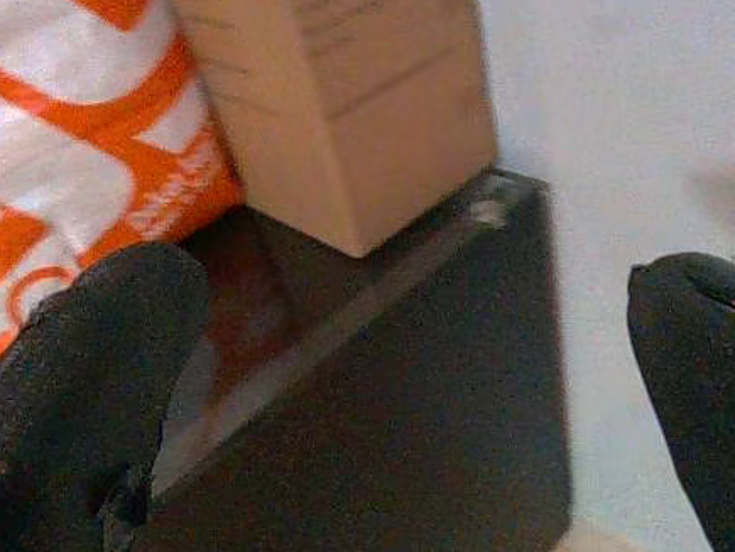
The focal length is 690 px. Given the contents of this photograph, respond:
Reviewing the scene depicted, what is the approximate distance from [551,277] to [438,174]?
0.519ft

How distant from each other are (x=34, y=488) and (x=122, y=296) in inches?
0.97

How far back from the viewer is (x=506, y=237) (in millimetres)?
551

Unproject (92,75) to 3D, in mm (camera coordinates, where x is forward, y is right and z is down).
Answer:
(478, -196, -143)

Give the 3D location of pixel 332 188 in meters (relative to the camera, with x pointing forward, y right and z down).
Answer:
(0.497, -0.026, -0.064)

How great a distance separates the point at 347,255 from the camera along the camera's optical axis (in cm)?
53.7

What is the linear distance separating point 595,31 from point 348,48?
0.17 metres

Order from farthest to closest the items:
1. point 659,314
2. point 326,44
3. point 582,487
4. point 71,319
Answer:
point 582,487 > point 326,44 > point 659,314 > point 71,319

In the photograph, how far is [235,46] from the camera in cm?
48.0

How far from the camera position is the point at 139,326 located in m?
0.08

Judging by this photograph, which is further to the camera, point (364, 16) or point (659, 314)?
point (364, 16)

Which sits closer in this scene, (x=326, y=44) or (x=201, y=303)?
(x=201, y=303)

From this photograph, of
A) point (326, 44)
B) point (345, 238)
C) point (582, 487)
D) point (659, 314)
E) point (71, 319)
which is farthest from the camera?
point (582, 487)

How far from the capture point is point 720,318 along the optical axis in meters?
0.08

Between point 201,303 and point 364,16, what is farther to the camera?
point 364,16

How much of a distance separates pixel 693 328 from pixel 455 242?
1.449ft

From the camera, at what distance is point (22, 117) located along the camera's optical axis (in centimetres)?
46.4

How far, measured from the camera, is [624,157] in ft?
1.66

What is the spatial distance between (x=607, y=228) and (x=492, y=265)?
0.327ft

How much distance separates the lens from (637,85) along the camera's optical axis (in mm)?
462

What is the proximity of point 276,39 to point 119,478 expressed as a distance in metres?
0.40

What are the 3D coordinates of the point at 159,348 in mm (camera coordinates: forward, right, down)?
(85, -25, 9)

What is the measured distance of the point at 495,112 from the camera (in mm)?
570
